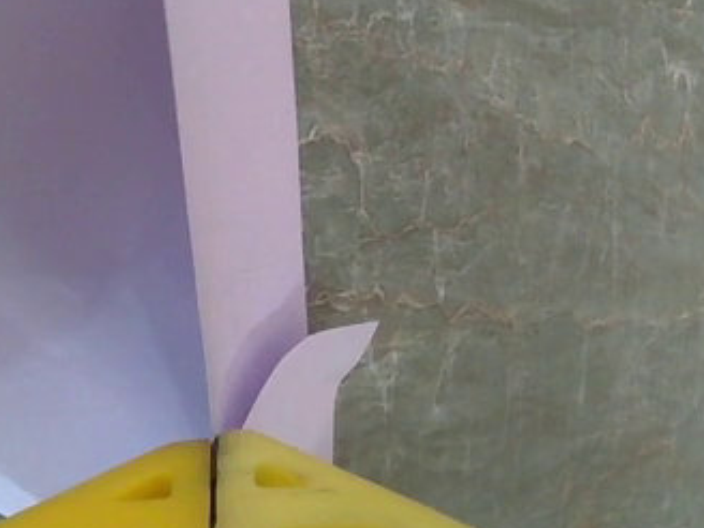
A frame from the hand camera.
Q1. Estimate the distance between the camera and point x=22, y=359.
Options: 29.5 cm | 14.0 cm
A1. 14.0 cm

Q2. How far away does point x=529, y=301 sit from the point where this was shot?
Options: 26.0 cm | 16.8 cm | 10.9 cm
A2. 26.0 cm

Q3. How far does the camera sit from point x=243, y=217?
Options: 8.7 cm | 6.2 cm | 17.1 cm | 12.2 cm
A3. 17.1 cm

Q4. how much behind point x=89, y=228 is point x=202, y=323
Answer in cm.
A4. 2.3 cm

